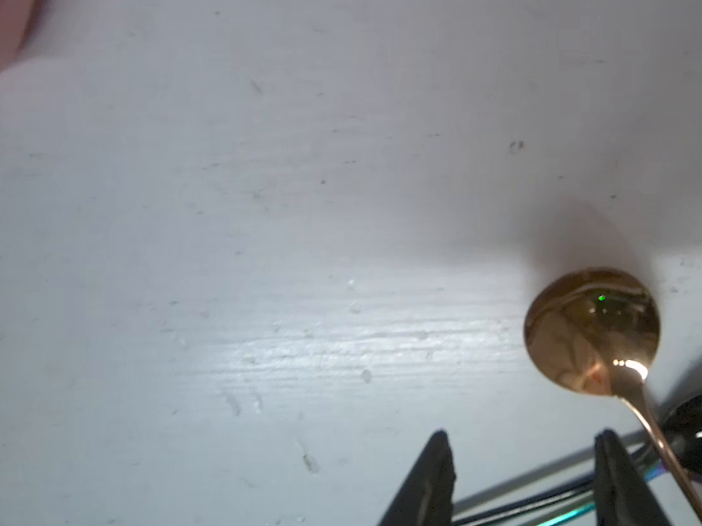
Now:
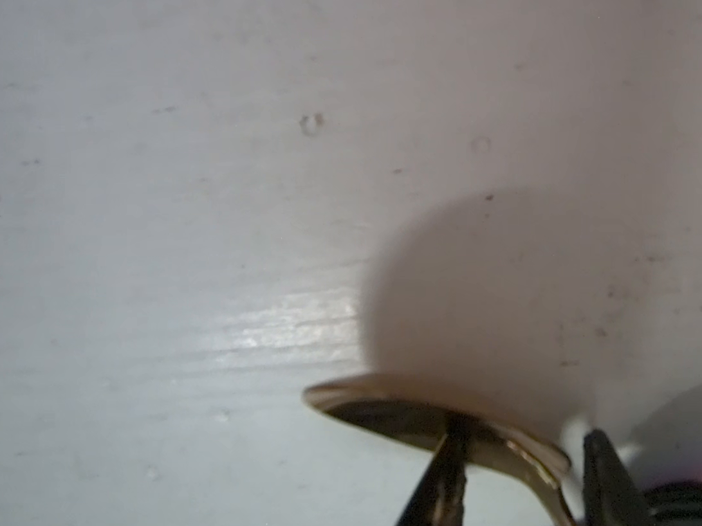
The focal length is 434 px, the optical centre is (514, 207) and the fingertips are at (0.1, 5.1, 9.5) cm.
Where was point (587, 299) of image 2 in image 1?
[667, 266]
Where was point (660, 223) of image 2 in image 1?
out of view
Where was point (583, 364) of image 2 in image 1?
[661, 312]
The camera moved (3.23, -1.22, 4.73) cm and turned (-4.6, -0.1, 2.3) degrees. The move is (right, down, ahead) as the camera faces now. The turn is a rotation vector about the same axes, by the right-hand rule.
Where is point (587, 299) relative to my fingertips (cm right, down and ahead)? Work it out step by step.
Match in image 1: (667, 266)
Lens distortion: small
Corrected for the turn = (667, 266) rotated by (4.6, 0.1, -2.3) degrees = (668, 225)
Disparity in x = 668 - 587 = 81 px
Pixels from centre = 668 - 514 = 154 px
Depth = (focal length * move right - pixels from centre * move ahead) / disparity = (434 * 3.23 - 154 * 4.73) / 81 = (1401.82 - 728.42) / 81 = 673.4 / 81 = 8.3 cm
Right of the camera: about 1.4 cm
Down from the camera: about 1.6 cm
From the fingertips = (right, down, depth) - fingertips = (1.4, 1.6, 8.3) - (0.1, 5.1, 9.5) = (1.3, -3.5, -1.2) cm
If I closed now, would that point be between the fingertips? no
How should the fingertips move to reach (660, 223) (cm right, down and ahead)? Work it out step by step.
Match in image 1: out of view, so can't triangulate
Depth by eye: about 7.8 cm
Right of the camera = (x - centre x) * depth / focal length = (660 - 514) * 7.8 / 434 = 2.6 cm
Down from the camera = (y - centre y) * depth / focal length = (223 - 207) * 7.8 / 434 = 0.3 cm
From the fingertips = (right, down, depth) - fingertips = (2.6, 0.3, 7.8) - (0.1, 5.1, 9.5) = (2.5, -4.8, -1.7) cm
If I closed now, would that point be between the fingertips? no
